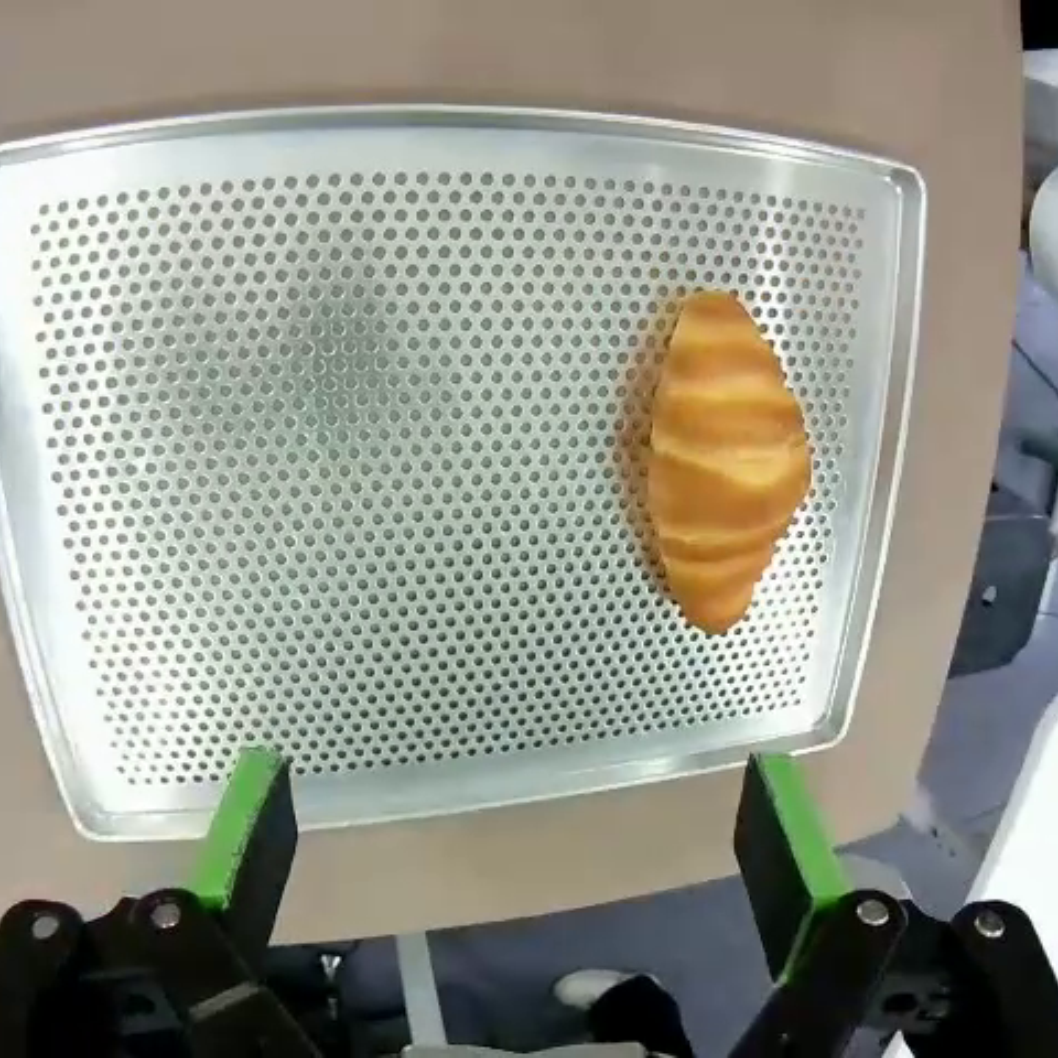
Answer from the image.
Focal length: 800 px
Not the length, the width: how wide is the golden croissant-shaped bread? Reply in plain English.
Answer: roughly 0.065 m
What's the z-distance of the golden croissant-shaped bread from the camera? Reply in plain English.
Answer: About 0.293 m from the camera.
